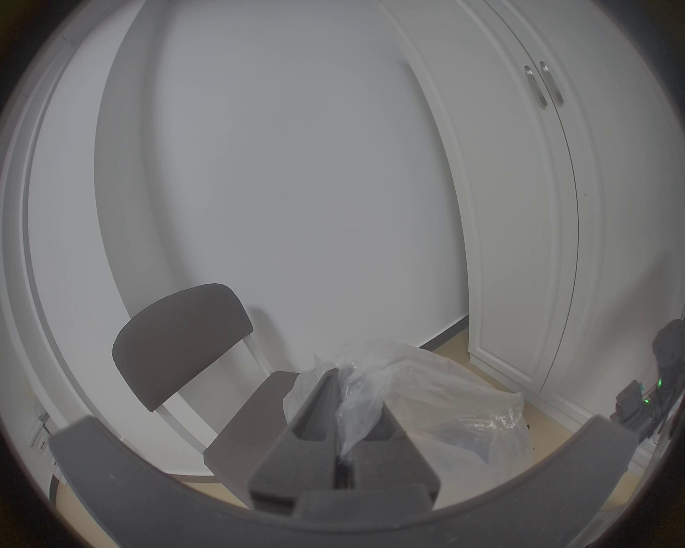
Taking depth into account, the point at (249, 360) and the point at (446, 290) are 40 inches apart.
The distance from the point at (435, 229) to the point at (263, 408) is 39 inches.
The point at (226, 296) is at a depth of 20 inches.
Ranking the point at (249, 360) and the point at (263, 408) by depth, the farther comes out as the point at (249, 360).
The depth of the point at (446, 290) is 36 inches.
